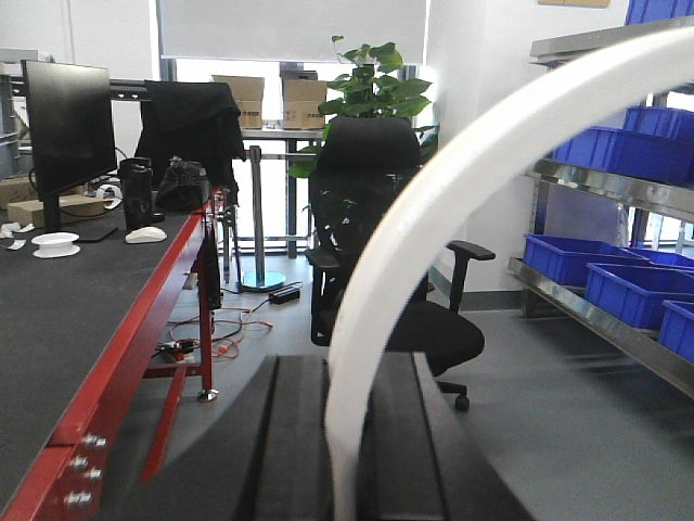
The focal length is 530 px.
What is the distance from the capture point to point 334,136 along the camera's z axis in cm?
193.0

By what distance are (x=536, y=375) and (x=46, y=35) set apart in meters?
3.055

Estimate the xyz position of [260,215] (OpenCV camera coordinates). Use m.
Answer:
(-0.414, -0.112, 2.990)

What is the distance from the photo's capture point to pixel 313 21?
3.203 m

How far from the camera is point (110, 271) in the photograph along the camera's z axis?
1.219 meters

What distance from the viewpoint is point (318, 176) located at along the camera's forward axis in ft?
6.407

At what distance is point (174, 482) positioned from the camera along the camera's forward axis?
0.231 feet

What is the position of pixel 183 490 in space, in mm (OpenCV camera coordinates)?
(-19, 33, 69)

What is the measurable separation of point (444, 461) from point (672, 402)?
251.6cm

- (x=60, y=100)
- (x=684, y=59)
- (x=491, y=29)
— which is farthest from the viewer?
(x=491, y=29)

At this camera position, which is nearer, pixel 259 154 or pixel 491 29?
pixel 491 29

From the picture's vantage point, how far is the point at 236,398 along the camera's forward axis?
92 mm

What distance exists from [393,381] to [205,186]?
1877 mm

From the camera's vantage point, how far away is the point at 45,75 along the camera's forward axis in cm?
121.6

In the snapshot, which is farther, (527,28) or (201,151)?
(527,28)

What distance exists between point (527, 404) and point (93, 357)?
175.4 centimetres

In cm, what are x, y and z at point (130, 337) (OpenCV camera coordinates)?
(-34.6, 17.3, 91.2)

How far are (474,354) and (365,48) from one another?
2.083 m

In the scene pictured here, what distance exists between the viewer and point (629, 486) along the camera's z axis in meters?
1.669

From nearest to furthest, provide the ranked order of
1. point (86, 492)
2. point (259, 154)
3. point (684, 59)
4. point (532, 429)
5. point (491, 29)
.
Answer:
point (684, 59) → point (86, 492) → point (532, 429) → point (491, 29) → point (259, 154)

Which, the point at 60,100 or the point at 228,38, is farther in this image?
the point at 228,38

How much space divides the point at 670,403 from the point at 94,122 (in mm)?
2306

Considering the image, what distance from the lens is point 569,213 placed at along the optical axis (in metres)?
2.825
